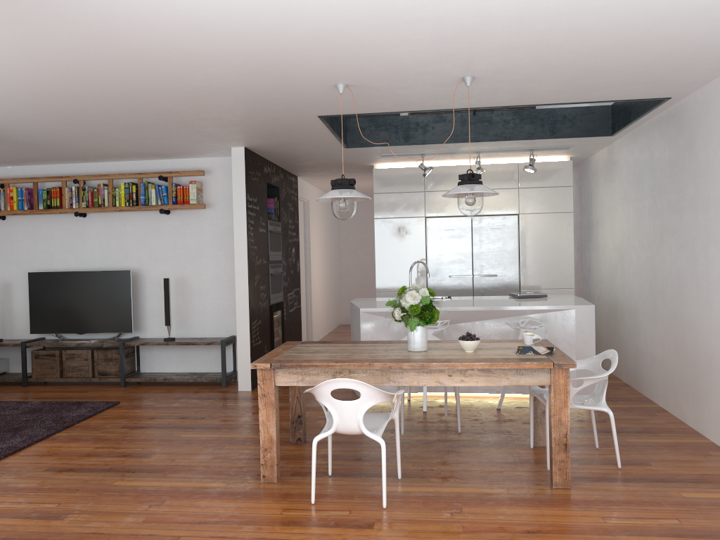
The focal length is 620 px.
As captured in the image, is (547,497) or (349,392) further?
(349,392)

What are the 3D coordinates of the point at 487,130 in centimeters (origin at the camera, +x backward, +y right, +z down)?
(-636, 130, -142)

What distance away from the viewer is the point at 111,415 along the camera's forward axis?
5.56 m

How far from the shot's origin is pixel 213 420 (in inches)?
208

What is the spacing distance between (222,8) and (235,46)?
0.52 meters

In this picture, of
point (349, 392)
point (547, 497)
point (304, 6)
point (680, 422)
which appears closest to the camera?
point (304, 6)

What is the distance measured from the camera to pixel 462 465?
4026 mm

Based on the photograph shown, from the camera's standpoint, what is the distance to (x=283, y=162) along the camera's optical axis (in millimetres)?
7494

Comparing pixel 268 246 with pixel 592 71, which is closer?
pixel 592 71

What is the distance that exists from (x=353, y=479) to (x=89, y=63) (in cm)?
290

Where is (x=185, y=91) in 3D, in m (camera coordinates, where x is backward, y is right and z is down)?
(-4.21, -1.17, -1.21)

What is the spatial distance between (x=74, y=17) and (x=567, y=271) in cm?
608

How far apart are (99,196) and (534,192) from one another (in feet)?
16.6

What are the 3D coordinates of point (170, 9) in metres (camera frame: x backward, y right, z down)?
(-2.83, -0.86, -1.18)

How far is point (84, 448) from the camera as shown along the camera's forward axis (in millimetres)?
4573

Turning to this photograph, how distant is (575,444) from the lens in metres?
4.40

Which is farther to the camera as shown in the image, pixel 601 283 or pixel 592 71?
pixel 601 283

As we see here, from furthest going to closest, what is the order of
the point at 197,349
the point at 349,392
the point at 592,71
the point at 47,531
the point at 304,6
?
1. the point at 197,349
2. the point at 349,392
3. the point at 592,71
4. the point at 47,531
5. the point at 304,6

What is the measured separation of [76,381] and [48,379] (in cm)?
33

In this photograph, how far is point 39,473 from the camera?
4.06m

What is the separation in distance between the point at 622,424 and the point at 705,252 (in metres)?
1.46

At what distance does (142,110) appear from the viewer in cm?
473

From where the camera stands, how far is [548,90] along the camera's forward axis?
14.5 feet
